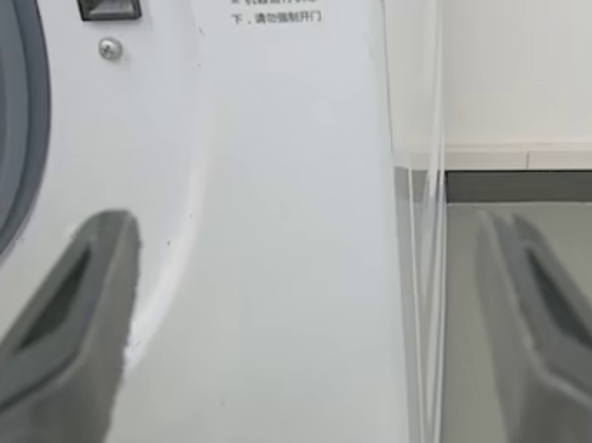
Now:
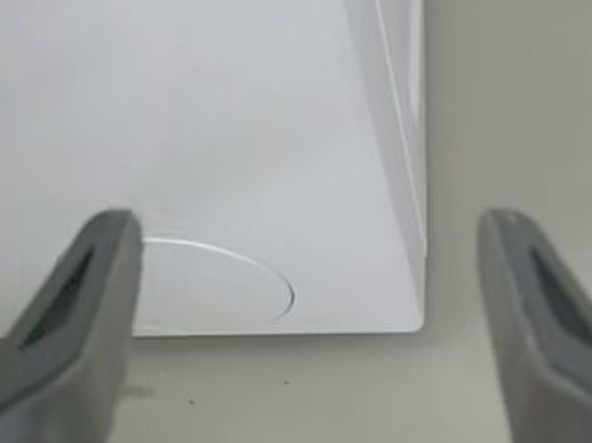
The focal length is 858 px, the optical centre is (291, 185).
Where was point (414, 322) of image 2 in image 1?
out of view
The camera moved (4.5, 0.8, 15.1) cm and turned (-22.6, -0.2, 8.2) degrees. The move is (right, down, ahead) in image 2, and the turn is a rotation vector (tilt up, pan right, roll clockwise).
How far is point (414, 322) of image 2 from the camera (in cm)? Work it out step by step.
Match in image 1: out of view, so can't triangulate
Depth by eye: about 43.0 cm
